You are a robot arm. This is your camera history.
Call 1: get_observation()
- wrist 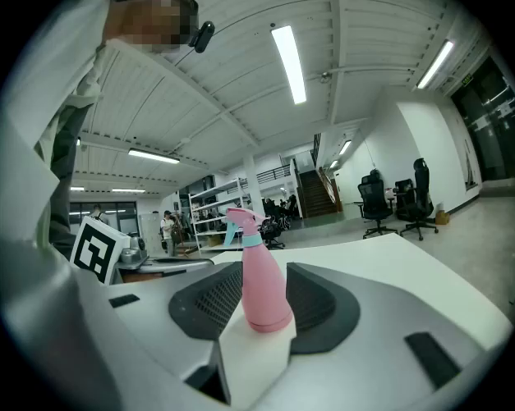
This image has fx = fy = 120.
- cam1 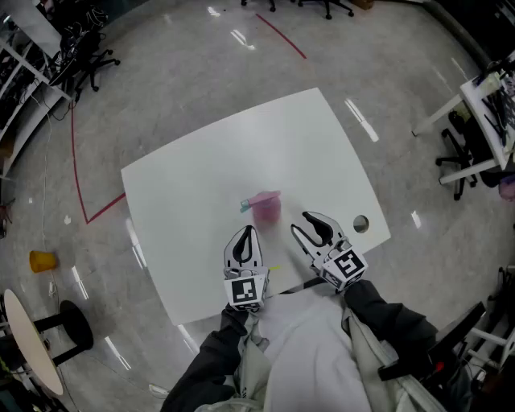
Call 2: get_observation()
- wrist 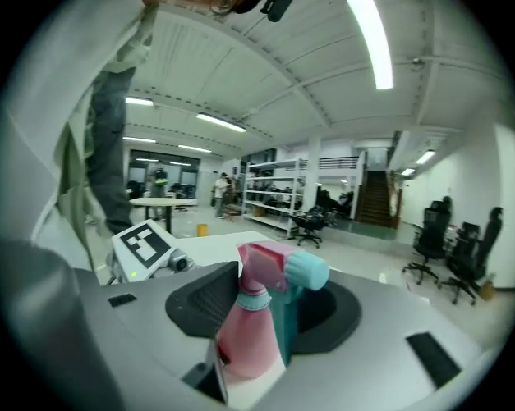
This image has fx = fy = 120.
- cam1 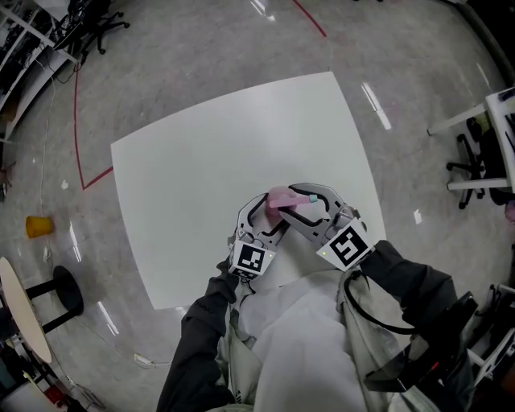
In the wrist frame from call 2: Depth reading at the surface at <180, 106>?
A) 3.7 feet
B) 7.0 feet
B

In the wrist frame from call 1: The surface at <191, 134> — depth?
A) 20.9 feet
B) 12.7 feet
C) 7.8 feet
C

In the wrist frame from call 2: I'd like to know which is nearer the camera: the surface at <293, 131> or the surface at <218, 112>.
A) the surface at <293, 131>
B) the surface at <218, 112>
B

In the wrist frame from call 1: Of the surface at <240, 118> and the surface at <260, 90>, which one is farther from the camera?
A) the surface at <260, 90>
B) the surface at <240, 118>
B

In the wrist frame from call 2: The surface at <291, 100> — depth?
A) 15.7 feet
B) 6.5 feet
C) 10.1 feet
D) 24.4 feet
B

